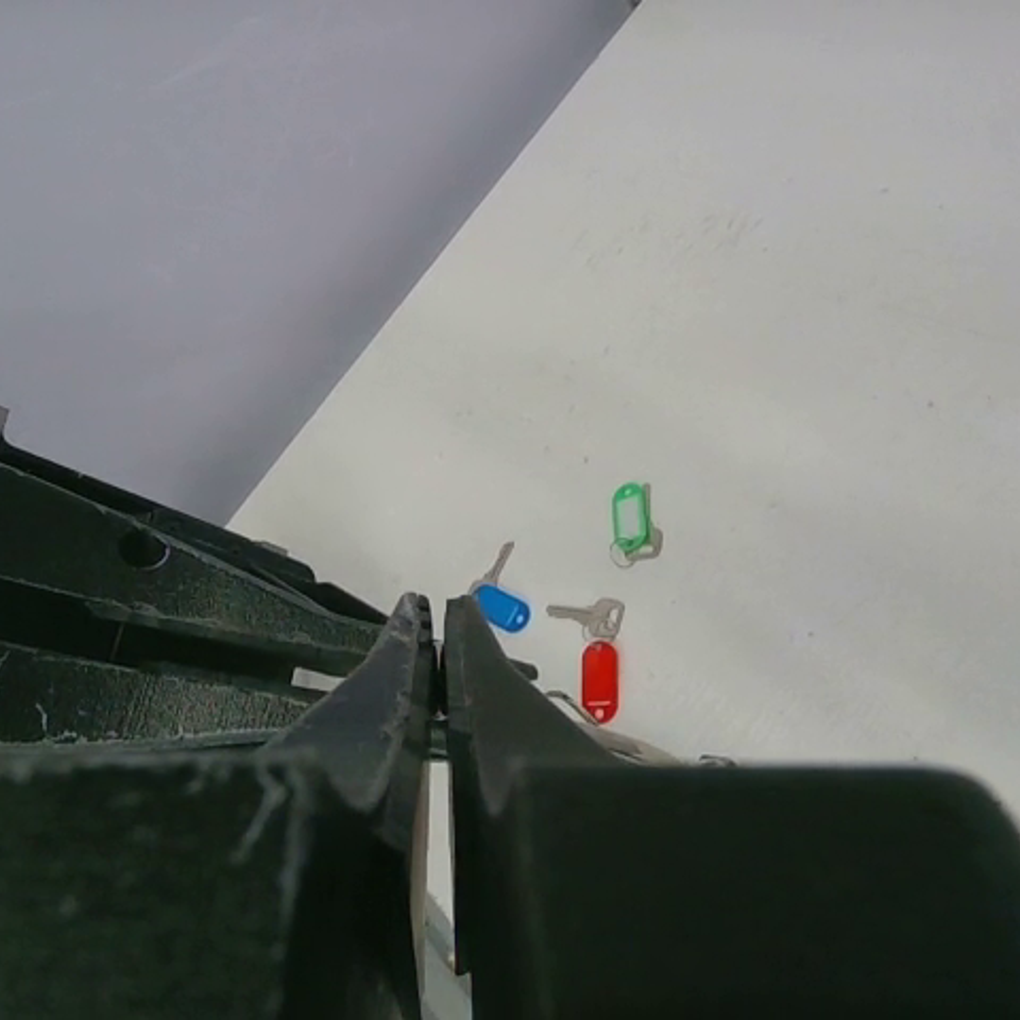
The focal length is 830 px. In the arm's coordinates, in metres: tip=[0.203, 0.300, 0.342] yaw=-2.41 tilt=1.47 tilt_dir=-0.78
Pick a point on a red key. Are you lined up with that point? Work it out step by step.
Red key: pixel (600, 700)
Where the gripper would land, going straight down: (837, 873)
Offset right in the picture ~ -0.105 m
Offset up in the picture ~ 0.103 m
Picture right, in the arm's axes = (cos(yaw), sin(yaw)) = (cos(-2.41), sin(-2.41)) = (-0.744, -0.668)
Picture up, in the arm's axes = (-sin(yaw), cos(yaw)) = (0.668, -0.744)
Move = offset right * picture right + offset up * picture up = -0.105 * (-0.744, -0.668) + 0.103 * (0.668, -0.744) = (0.147, -0.006) m
Goal = tip + move = (0.203, 0.300) + (0.147, -0.006) = (0.350, 0.294) m
Length of the move = sqrt(0.147**2 + (-0.006)**2) = 0.147 m
Lined up (within 0.02 m)? 0.147 >= 0.02, so no
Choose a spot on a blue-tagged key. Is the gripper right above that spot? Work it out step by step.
Blue-tagged key: pixel (504, 610)
Where the gripper would land, going straight down: (837, 873)
Offset right in the picture ~ -0.165 m
Offset up in the picture ~ 0.177 m
Picture right, in the arm's axes = (cos(yaw), sin(yaw)) = (cos(-2.41), sin(-2.41)) = (-0.744, -0.668)
Picture up, in the arm's axes = (-sin(yaw), cos(yaw)) = (0.668, -0.744)
Move = offset right * picture right + offset up * picture up = -0.165 * (-0.744, -0.668) + 0.177 * (0.668, -0.744) = (0.241, -0.021) m
Goal = tip + move = (0.203, 0.300) + (0.241, -0.021) = (0.444, 0.279) m
Length of the move = sqrt(0.241**2 + (-0.021)**2) = 0.242 m
Lined up (within 0.02 m)? 0.242 >= 0.02, so no
